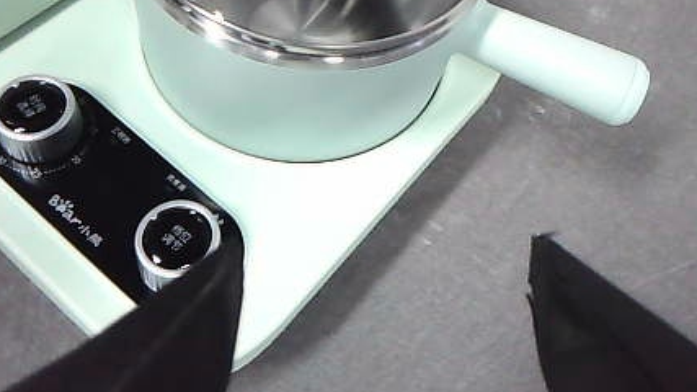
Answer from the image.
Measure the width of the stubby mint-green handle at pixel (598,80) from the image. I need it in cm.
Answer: 2.9 cm
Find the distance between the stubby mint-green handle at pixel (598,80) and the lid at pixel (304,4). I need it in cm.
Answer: 13.4 cm
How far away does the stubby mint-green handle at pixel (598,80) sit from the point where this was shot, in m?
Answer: 0.317 m
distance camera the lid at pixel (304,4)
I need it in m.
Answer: 0.332 m
